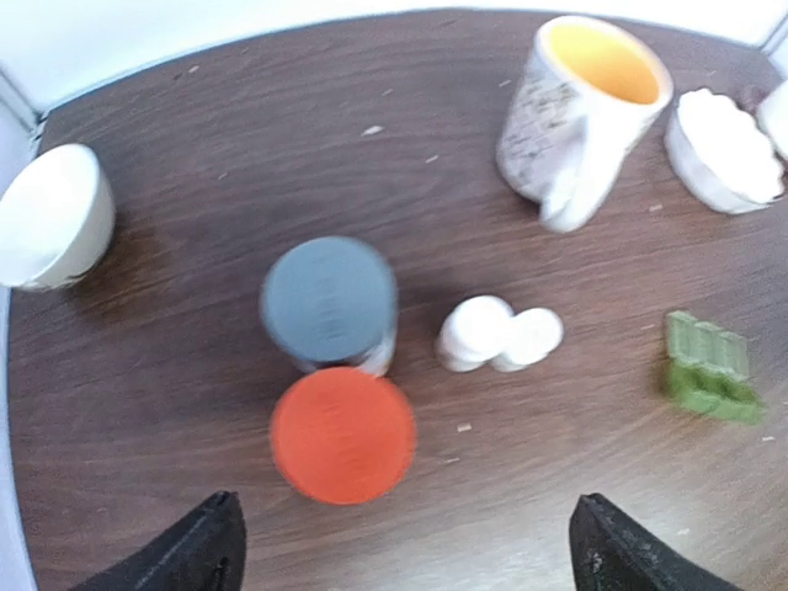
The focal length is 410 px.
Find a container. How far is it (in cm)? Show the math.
Position in the image: (329, 292)
Edge pixels: (260, 302), (396, 307)
Span in pixels = sqrt((396 - 260)**2 + (307 - 302)**2) = 136 px
Physical span ~ 5.5 cm
Distance = focal length * physical span / span in pixels = 410 * 5.5 / 136 = 16.6 cm
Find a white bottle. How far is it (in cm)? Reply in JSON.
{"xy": [537, 326], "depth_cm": 22.0}
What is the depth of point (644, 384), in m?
0.264
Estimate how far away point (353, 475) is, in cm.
14.1
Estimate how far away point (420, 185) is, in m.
0.302
